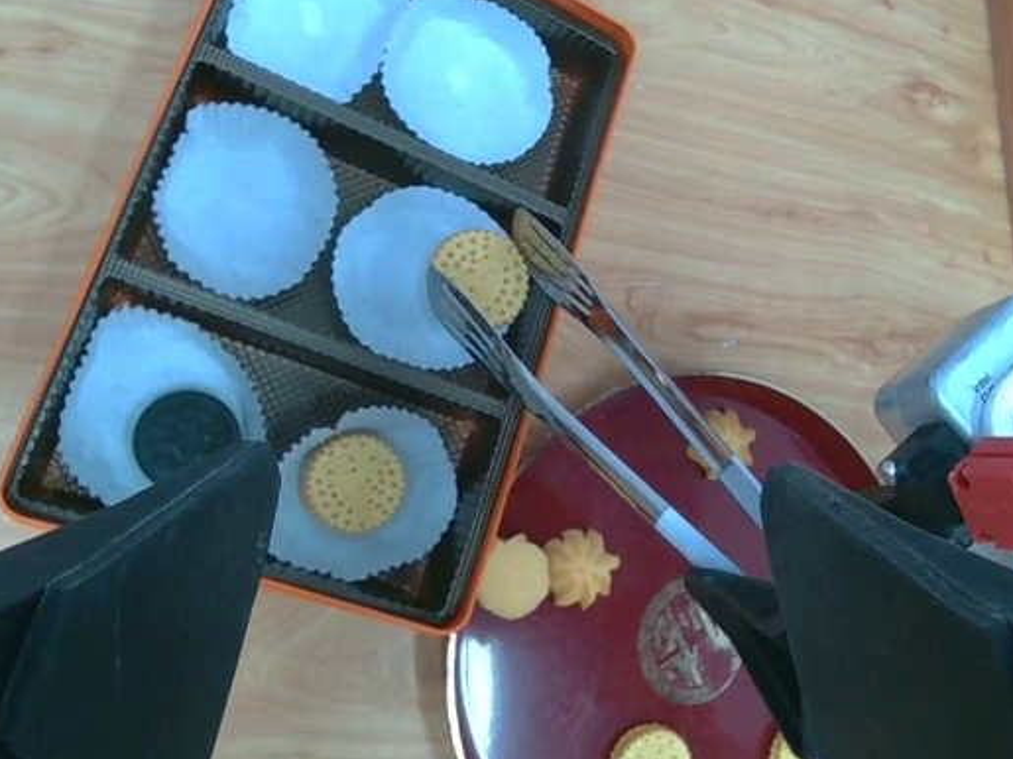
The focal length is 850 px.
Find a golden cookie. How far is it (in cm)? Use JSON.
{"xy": [355, 472], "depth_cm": 40.7}
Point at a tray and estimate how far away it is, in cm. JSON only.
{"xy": [321, 376], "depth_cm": 41.1}
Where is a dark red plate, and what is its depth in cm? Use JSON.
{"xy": [569, 675], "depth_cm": 44.7}
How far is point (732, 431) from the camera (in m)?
0.494
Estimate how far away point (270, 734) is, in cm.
39.5
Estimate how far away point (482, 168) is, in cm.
45.1
